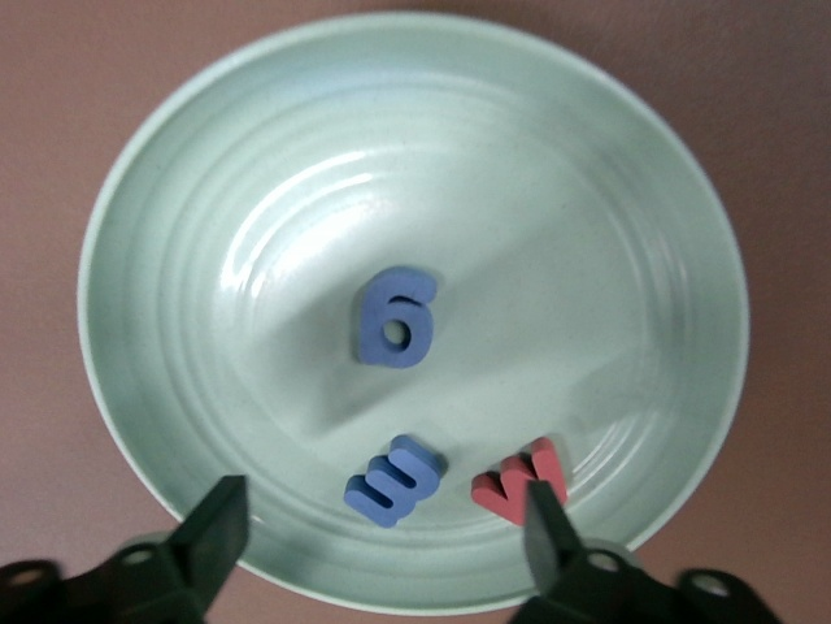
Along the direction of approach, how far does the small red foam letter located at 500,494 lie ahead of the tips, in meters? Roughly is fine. 0.02 meters
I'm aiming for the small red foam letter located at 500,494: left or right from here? Right
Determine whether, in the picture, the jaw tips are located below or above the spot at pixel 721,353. Below
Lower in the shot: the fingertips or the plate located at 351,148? The fingertips
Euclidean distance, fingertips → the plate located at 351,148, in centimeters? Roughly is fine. 11 centimeters
